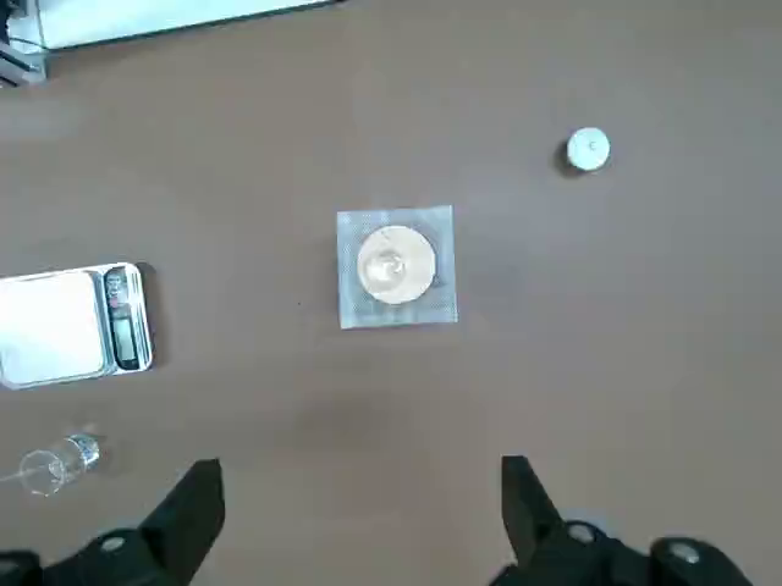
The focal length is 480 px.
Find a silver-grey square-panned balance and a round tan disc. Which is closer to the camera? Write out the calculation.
Silver-grey square-panned balance: at (75, 324), depth ≈ 61.8 cm
Round tan disc: at (397, 263), depth ≈ 50.2 cm
Depths: 50.2 < 61.8
Answer: round tan disc
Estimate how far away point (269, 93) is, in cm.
63.3
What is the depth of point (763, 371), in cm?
61.5
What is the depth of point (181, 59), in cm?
63.7
